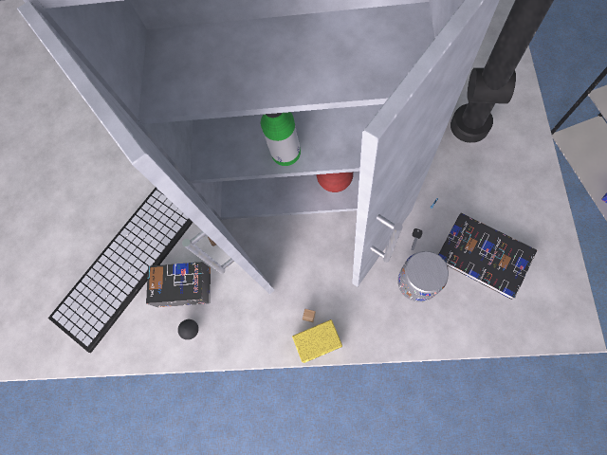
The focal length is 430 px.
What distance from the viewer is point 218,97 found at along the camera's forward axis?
59.1cm

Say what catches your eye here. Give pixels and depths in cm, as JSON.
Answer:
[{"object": "book", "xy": [487, 256], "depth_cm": 89.0}, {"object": "keyboard", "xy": [120, 271], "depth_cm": 95.9}, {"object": "sponge", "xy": [317, 341], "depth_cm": 85.0}, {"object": "ball", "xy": [188, 329], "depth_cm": 87.9}]

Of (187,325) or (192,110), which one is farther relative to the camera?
(187,325)

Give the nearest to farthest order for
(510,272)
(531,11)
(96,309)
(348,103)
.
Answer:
1. (348,103)
2. (531,11)
3. (510,272)
4. (96,309)

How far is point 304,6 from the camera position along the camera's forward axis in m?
0.608

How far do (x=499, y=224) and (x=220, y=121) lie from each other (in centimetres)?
63.0

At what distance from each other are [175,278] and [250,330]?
193 millimetres

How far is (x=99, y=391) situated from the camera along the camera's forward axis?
70.83 inches

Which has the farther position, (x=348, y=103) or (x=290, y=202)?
(x=290, y=202)

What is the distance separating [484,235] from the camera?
35.62 inches

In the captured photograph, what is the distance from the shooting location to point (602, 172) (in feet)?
6.154

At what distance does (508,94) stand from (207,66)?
1.920 ft

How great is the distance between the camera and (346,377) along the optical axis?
5.644 ft

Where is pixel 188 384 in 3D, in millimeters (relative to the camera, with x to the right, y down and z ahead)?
(-479, 652, 1772)

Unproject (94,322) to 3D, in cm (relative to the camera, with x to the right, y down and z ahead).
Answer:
(-45.4, 20.7, 92.8)

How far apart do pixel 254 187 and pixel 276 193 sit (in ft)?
0.181

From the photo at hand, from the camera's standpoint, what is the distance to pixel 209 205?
0.904m

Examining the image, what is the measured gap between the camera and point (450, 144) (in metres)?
0.997
